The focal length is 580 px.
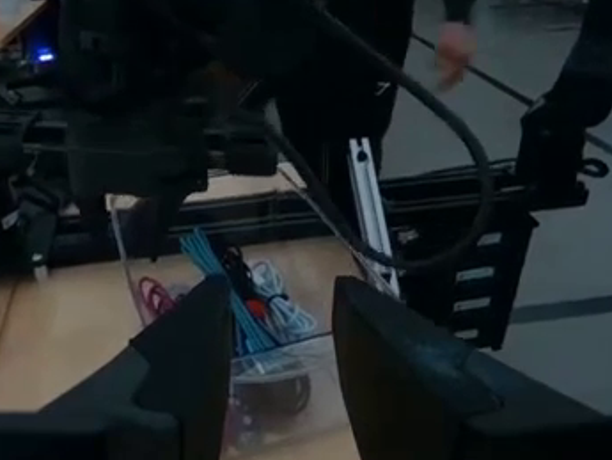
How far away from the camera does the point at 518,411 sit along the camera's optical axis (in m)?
0.06

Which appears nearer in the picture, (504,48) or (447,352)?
(447,352)

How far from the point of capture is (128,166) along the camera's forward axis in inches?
11.64

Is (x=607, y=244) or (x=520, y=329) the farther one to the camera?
(x=607, y=244)

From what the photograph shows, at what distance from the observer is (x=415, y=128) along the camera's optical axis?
3.17m

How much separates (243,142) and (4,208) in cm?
32.1

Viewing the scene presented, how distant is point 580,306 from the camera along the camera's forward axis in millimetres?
1948

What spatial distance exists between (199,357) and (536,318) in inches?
77.59

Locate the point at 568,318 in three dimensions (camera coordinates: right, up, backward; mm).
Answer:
(806, -273, -1892)

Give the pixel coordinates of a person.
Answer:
(447, 52)

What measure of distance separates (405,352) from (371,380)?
0.044 ft

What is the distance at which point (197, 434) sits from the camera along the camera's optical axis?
0.224 feet

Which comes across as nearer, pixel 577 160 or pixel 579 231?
pixel 577 160

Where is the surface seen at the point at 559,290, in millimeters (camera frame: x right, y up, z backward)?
(834, -198, -2021)

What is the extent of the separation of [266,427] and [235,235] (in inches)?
9.51

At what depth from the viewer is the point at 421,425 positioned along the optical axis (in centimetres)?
7.3

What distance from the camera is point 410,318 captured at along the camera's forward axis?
0.09 m

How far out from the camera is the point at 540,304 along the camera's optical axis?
76.78 inches
